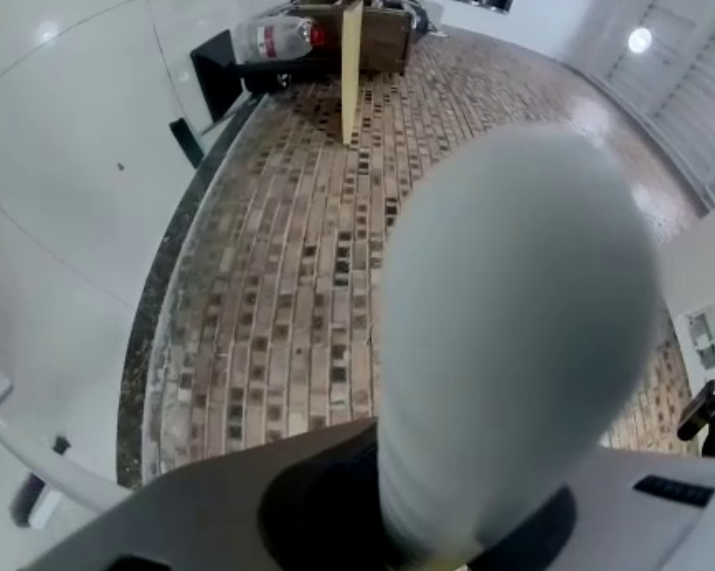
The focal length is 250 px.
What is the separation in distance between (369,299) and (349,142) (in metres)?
0.821

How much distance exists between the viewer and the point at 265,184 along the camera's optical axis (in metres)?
1.007

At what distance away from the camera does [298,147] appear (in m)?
1.117

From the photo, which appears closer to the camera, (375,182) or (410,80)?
(375,182)

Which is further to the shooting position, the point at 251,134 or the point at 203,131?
the point at 251,134

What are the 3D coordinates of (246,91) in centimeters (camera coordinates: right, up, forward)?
(-74.2, 120.2, 132.8)

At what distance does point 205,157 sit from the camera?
1.078 metres

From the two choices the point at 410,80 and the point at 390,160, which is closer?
the point at 390,160

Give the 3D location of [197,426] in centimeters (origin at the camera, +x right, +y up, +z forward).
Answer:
(-46.9, -38.9, 61.6)

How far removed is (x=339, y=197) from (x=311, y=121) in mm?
625

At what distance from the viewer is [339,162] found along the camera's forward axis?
1.063 meters

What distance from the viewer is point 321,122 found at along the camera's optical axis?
121.8 cm

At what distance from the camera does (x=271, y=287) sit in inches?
31.43

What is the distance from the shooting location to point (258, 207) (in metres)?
0.950

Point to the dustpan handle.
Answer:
[22,446]

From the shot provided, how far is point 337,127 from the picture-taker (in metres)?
1.194

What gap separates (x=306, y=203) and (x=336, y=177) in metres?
0.186

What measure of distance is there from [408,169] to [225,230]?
797mm
